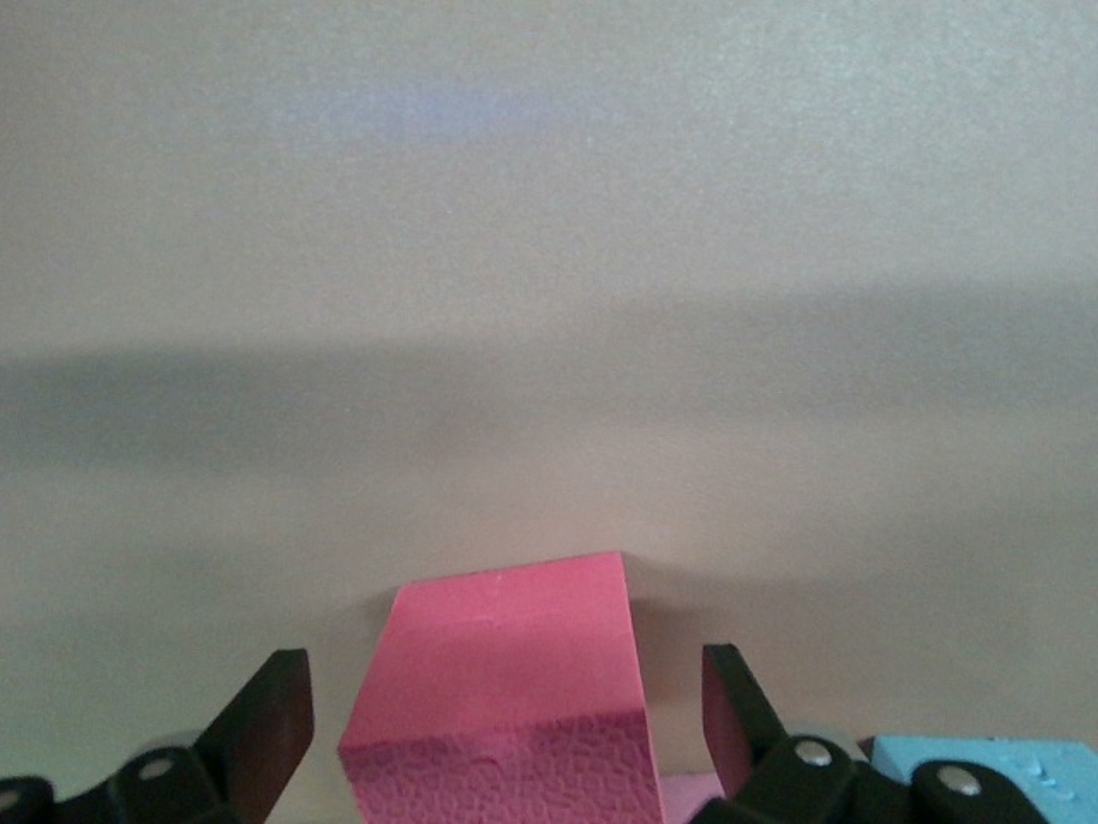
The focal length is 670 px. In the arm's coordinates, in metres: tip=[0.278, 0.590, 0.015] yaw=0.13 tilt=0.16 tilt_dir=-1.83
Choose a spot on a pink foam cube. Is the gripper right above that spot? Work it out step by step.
Pink foam cube: pixel (501, 713)
Where the gripper would land: (509, 656)
Error right in the picture ~ 0.002 m
Error up in the picture ~ 0.011 m (measured in the arm's xy plane; from this camera angle, the point appears below the landing spot)
Picture right, in the arm's axes = (cos(yaw), sin(yaw)) = (cos(0.13), sin(0.13)) = (0.992, 0.130)
Picture up, in the arm's axes = (-sin(yaw), cos(yaw)) = (-0.130, 0.992)
Move = error right * picture right + error up * picture up = 0.002 * (0.992, 0.130) + 0.011 * (-0.130, 0.992) = (0.001, 0.011) m
Goal = tip + move = (0.278, 0.590) + (0.001, 0.011) = (0.279, 0.601) m
Distance to move = sqrt(0.001**2 + 0.011**2) = 0.011 m
Lined up (within 0.02 m)? 0.011 < 0.02, so yes
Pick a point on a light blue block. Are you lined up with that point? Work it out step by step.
Light blue block: pixel (1054, 773)
Where the gripper would land: (509, 656)
Error right in the picture ~ 0.145 m
Error up in the picture ~ -0.040 m
Picture right, in the arm's axes = (cos(yaw), sin(yaw)) = (cos(0.13), sin(0.13)) = (0.992, 0.130)
Picture up, in the arm's axes = (-sin(yaw), cos(yaw)) = (-0.130, 0.992)
Move = error right * picture right + error up * picture up = 0.145 * (0.992, 0.130) + (-0.040) * (-0.130, 0.992) = (0.149, -0.021) m
Goal = tip + move = (0.278, 0.590) + (0.149, -0.021) = (0.427, 0.569) m
Distance to move = sqrt(0.149**2 + (-0.021)**2) = 0.150 m
Lined up (within 0.02 m)? 0.150 >= 0.02, so no
